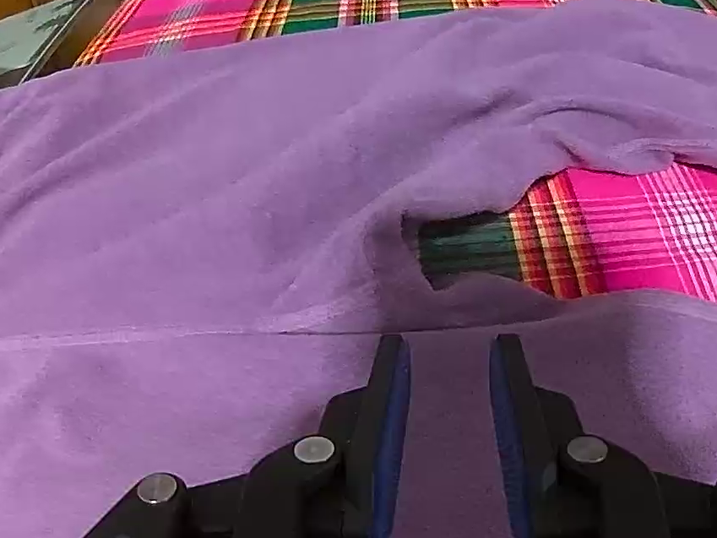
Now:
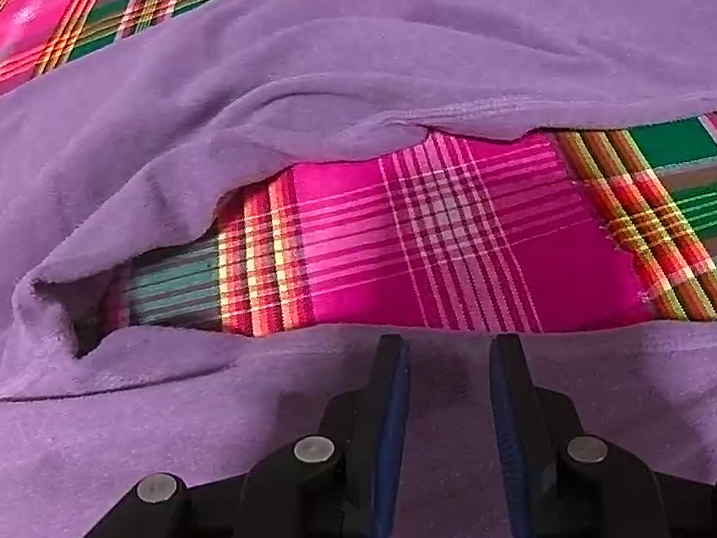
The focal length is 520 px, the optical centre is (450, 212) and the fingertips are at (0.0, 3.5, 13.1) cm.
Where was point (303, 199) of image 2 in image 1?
[581, 197]
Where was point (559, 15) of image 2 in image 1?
out of view
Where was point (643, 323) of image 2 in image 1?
out of view
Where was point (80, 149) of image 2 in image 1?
[381, 110]
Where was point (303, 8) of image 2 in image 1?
[553, 39]
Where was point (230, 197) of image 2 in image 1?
[532, 182]
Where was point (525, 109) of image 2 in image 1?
out of view
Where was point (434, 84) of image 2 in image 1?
[686, 120]
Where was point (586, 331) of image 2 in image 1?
out of view
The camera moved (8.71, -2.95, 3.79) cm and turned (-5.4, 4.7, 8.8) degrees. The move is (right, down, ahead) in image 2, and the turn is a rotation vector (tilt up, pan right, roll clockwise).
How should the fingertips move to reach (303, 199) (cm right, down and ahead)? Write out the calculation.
Same point in image 1: (581, 197)
Lens distortion: small
With the camera's turn undone = (581, 197) rotated by (5.4, -4.7, -8.8) degrees = (530, 132)
Shift in x = 530 − 303 = 227 px
Pixels from centre = 530 − 450 = 80 px
Depth = (focal length × move right − pixels from centre × move ahead) / shift = (520 × 8.71 − 80 × 3.79) / 227 = (4529.2 − 303.2) / 227 = 4226 / 227 = 18.6 cm
Right of the camera = (x − centre x) × depth / focal length = (303 − 450) × 18.6 / 520 = -5.3 cm
Down from the camera = (y − centre y) × depth / focal length = (199 − 212) × 18.6 / 520 = -0.5 cm
Offset = (right, down, depth) − fingertips = (-5.3, -0.5, 18.6) − (0.0, 3.5, 13.1) = (-5.3, -4.0, 5.5) cm
Would the fingertips close on that exact spot? no
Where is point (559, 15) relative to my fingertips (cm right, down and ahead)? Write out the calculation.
Same point in image 1: out of view, so can't triangulate
Depth ≈ 21.7 cm
Right of the camera ≈ 4.9 cm
Down from the camera ≈ -8.8 cm
Offset = (right, down, depth) − fingertips = (4.9, -8.8, 21.7) − (0.0, 3.5, 13.1) = (4.9, -12.3, 8.6) cm
Would the fingertips close on that exact spot? no
